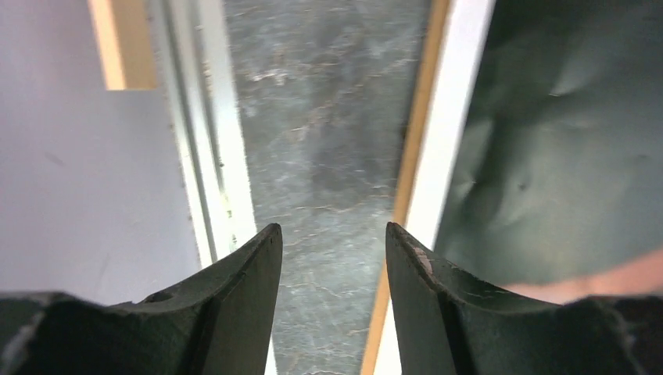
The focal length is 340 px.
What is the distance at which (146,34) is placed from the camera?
7.65 inches

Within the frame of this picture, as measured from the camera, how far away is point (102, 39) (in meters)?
0.179

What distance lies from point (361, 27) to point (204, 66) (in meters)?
0.092

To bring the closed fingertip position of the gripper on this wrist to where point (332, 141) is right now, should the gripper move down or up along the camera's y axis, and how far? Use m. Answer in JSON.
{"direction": "up", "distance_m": 0.045}

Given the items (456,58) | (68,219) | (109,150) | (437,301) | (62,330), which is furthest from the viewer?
(109,150)

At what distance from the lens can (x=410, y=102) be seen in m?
0.171

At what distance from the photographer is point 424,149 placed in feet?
0.577

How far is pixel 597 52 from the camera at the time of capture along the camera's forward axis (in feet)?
0.482

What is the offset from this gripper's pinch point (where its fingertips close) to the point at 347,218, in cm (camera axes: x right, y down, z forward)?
(0.8, -0.1, 4.9)

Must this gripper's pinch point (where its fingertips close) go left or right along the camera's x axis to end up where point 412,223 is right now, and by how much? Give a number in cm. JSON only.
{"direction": "right", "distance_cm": 4.4}

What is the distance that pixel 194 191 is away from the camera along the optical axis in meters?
0.278

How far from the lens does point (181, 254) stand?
0.278 meters

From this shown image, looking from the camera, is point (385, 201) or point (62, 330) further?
point (385, 201)

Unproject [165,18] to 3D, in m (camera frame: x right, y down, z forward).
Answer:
(-0.097, -0.097, 0.190)

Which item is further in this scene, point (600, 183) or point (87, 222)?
point (87, 222)

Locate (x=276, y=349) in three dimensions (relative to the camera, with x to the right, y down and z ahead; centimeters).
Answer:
(-4.3, 11.6, 24.2)

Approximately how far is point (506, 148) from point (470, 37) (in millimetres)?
56

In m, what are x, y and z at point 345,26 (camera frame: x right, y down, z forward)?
(0.004, -0.081, 0.168)

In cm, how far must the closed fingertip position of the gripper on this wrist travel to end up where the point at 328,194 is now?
5.0

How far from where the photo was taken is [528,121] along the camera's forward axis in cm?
16.1

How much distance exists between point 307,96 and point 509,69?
3.93 inches

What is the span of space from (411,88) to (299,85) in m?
0.059

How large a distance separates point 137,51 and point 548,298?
0.880 feet

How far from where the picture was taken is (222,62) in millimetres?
188

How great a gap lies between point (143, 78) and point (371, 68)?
0.437ft

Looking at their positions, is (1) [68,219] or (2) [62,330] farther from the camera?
(1) [68,219]

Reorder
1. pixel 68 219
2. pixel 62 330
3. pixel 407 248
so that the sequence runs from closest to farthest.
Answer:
pixel 62 330, pixel 407 248, pixel 68 219
